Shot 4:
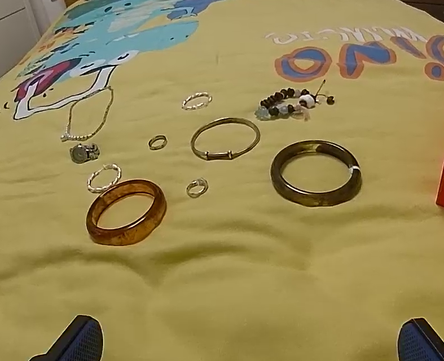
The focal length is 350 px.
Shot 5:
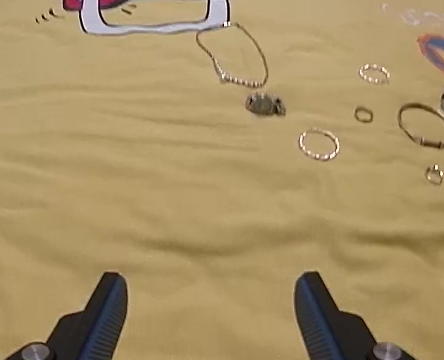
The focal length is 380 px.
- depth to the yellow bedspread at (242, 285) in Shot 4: 0.212 m
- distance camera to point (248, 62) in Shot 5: 0.438 m
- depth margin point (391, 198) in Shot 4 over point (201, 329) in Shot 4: 0.052 m
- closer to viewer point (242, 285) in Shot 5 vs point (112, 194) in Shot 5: point (242, 285) in Shot 5
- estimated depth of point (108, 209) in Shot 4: 0.306 m
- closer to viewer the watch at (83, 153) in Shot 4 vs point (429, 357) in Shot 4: point (429, 357) in Shot 4
